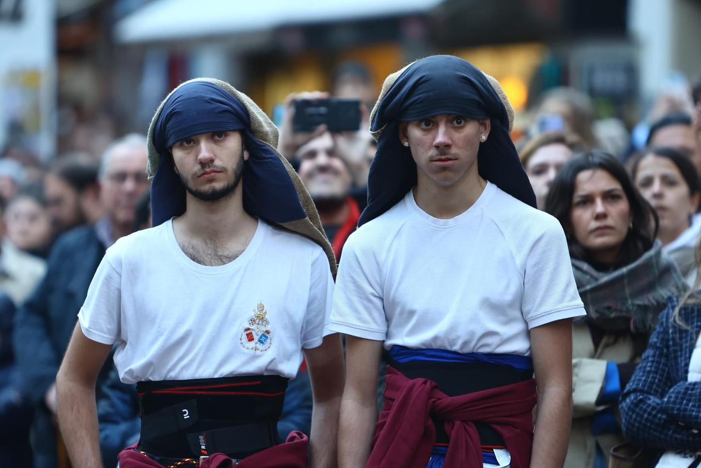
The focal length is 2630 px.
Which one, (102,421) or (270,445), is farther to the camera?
(102,421)

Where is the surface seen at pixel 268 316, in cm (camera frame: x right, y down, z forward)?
(-25, 25, 793)

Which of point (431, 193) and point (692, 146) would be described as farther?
point (692, 146)

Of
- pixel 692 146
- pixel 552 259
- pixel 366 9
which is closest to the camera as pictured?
pixel 552 259

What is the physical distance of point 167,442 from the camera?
7.88 meters

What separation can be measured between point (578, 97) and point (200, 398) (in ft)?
37.2

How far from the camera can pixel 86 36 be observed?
55803mm

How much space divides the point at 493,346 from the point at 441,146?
590 millimetres

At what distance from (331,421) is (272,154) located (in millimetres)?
863

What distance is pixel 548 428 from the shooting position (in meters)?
7.39

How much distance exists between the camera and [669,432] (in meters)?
8.55

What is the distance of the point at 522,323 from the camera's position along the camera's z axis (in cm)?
756

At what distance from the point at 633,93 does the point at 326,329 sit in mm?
17812

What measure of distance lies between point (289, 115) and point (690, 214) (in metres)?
1.80

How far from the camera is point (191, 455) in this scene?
308 inches

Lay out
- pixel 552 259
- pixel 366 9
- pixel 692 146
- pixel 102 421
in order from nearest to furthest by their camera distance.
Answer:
1. pixel 552 259
2. pixel 102 421
3. pixel 692 146
4. pixel 366 9

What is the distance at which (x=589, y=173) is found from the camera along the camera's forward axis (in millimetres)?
10139

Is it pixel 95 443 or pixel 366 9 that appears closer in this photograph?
pixel 95 443

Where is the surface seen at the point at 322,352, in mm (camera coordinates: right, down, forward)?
(-89, 372, 8292)

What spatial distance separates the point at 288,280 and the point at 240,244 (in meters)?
0.20

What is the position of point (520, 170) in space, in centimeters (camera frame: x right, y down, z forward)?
(51, -19, 794)

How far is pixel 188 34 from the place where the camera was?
42676mm

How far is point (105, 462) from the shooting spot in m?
10.4
